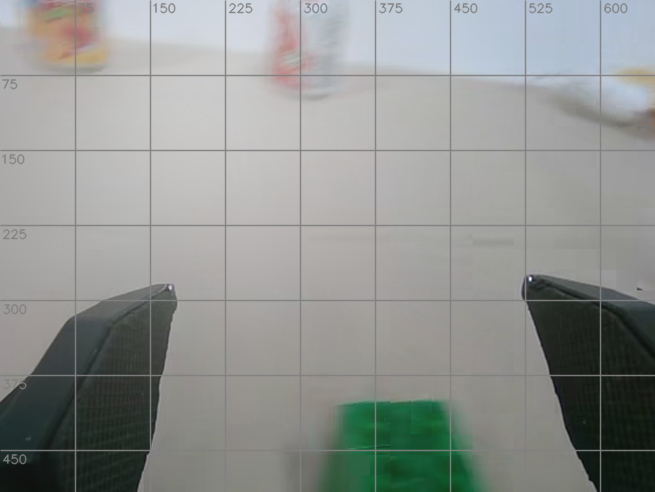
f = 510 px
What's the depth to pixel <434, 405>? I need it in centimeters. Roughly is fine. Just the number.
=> 14
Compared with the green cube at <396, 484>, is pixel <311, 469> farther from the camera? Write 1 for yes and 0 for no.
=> 1
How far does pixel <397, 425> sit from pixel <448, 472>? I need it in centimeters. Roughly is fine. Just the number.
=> 2
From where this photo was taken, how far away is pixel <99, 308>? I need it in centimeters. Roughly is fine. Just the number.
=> 8
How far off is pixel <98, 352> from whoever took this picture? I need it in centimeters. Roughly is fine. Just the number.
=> 7
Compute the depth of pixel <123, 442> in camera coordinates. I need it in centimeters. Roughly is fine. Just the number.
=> 7
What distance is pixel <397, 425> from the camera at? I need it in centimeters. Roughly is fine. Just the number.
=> 14
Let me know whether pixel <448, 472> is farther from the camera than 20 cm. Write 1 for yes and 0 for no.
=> 0
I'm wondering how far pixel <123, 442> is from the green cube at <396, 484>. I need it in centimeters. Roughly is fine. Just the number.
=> 8
